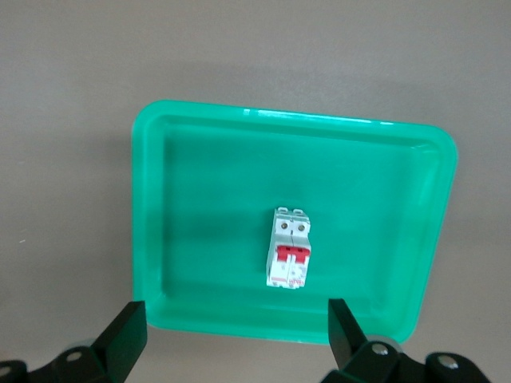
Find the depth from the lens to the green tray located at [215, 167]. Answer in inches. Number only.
13.6
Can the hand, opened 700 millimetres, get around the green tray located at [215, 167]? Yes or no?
Yes
